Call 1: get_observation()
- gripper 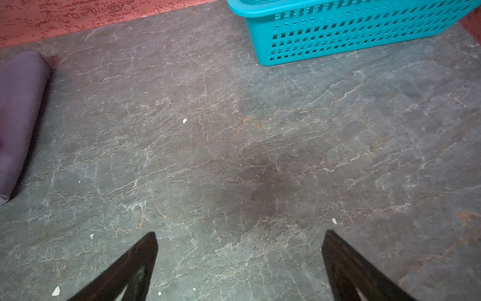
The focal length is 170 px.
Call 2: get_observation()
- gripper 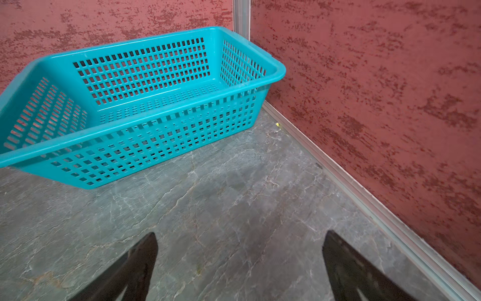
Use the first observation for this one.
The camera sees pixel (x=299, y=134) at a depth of twenty-three centimetres.
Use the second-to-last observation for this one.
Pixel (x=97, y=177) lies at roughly twenty-four centimetres from the camera.
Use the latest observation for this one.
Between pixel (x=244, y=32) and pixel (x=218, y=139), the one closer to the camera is pixel (x=218, y=139).
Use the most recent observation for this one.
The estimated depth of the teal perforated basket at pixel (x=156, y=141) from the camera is twenty-three centimetres.
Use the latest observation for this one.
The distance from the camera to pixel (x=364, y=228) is twenty centimetres.
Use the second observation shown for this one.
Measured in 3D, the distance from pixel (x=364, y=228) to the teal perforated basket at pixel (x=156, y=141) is twenty-eight centimetres.
